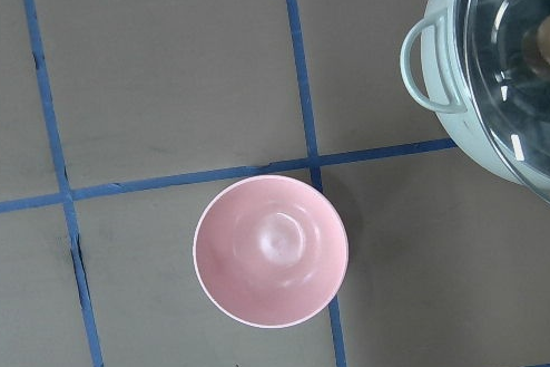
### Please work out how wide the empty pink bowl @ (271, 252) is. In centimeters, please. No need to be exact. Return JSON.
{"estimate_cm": 13}

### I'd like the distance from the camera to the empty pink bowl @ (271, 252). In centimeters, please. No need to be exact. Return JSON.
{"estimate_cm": 50}

